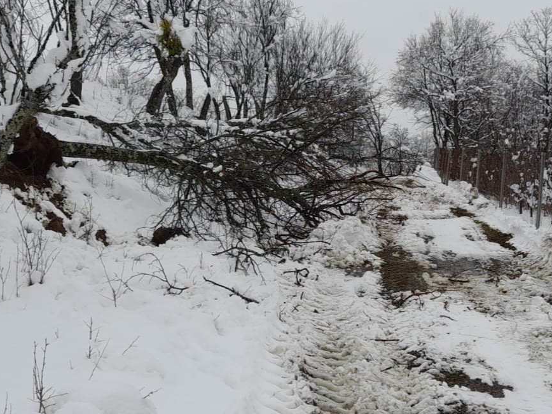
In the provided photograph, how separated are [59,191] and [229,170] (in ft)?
9.40

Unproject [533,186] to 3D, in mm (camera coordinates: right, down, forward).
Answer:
(8120, -642, 13431)

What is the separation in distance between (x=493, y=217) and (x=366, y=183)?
6250 mm

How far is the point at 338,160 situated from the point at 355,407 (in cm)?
606

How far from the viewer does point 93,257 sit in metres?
5.83

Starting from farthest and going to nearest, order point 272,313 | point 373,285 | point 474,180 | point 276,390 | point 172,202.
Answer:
point 474,180 → point 172,202 → point 373,285 → point 272,313 → point 276,390

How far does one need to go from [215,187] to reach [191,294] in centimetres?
234

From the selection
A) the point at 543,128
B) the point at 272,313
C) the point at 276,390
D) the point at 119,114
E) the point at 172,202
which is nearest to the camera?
the point at 276,390

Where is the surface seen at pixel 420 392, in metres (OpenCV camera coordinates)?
(1.31, 1.68, 3.84)

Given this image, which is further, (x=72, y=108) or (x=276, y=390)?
(x=72, y=108)

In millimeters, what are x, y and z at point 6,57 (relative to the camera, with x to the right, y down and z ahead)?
(-2540, -1409, 4362)

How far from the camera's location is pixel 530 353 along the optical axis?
4.48 metres

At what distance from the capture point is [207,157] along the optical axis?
7565 millimetres

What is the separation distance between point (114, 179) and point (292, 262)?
4.05 m

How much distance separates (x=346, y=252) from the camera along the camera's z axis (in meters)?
8.46

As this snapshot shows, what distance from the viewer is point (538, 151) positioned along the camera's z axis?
1664 cm

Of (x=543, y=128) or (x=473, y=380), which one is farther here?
(x=543, y=128)

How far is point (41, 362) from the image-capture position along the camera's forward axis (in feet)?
10.5

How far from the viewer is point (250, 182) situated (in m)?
7.34

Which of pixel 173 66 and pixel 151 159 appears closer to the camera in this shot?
pixel 151 159

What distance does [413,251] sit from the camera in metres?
9.04

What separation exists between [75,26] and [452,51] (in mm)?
29230

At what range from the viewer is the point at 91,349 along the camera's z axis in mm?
3491
